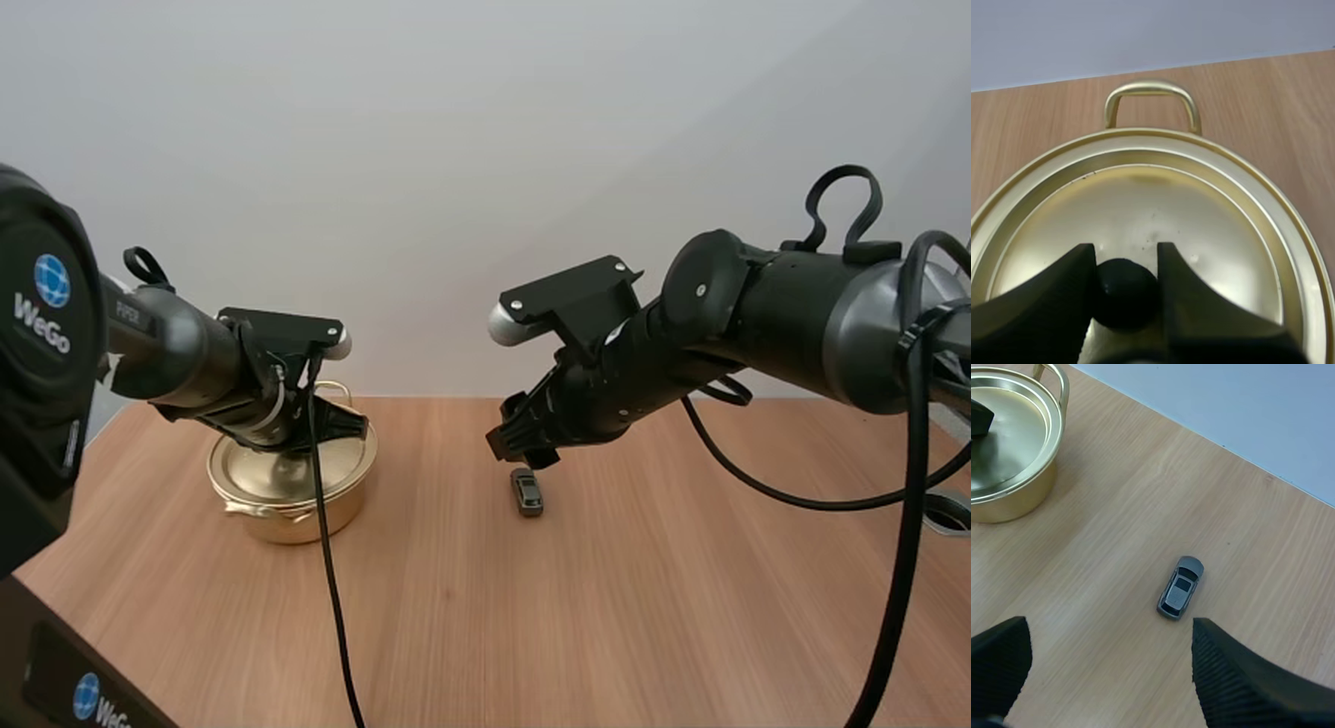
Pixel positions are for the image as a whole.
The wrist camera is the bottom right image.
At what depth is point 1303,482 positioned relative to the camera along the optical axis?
1.199 feet

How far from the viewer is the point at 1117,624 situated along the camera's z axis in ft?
0.913

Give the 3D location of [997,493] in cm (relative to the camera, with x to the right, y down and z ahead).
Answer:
(-13.5, -4.6, 25.0)

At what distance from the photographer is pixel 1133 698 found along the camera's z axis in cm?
25.1

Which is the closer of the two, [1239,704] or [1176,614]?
[1239,704]

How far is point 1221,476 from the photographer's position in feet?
1.198

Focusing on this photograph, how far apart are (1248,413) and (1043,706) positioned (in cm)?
42.9

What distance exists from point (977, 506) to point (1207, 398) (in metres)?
0.338

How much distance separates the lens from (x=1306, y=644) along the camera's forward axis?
0.282 metres

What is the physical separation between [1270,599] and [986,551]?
0.297m

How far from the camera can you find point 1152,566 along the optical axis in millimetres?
307

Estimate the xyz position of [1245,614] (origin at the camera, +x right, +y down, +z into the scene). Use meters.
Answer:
(0.091, 0.068, 0.291)

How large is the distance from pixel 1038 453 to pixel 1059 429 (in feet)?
0.103

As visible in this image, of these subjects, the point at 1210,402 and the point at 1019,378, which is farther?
the point at 1210,402

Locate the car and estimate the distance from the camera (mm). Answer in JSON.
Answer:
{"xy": [1180, 585], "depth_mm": 277}

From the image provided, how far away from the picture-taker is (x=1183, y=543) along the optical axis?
1.052 feet

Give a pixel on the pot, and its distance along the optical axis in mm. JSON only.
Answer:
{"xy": [987, 448], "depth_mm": 271}

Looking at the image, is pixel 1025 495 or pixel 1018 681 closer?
pixel 1018 681

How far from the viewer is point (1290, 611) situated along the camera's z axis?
296mm
